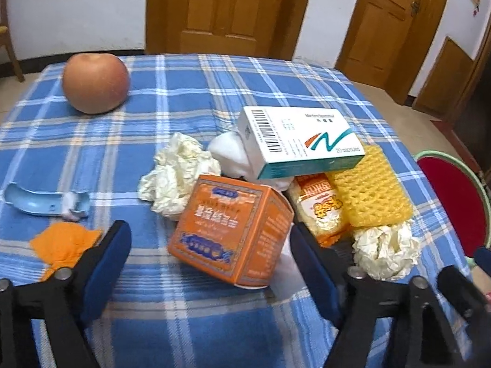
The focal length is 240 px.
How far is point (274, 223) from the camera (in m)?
0.114
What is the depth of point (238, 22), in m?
1.499
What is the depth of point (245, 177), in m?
0.161
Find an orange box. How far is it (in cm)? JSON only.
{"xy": [233, 226], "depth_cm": 10.5}
